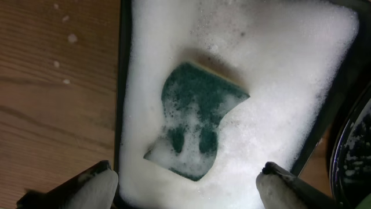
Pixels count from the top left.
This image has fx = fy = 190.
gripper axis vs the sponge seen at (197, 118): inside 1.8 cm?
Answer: no
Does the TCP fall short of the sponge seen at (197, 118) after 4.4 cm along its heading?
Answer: yes
